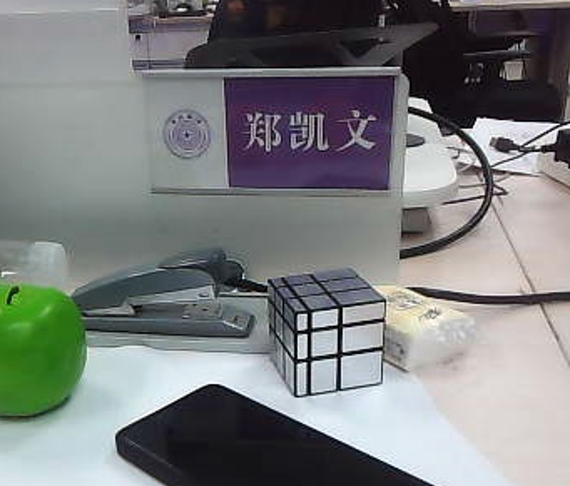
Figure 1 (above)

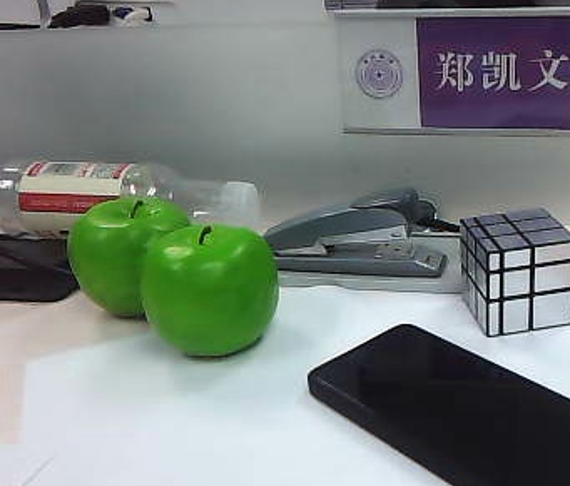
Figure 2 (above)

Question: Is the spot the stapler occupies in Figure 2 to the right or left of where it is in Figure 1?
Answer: right

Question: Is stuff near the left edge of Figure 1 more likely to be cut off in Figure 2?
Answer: no

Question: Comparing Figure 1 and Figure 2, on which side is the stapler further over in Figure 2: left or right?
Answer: right

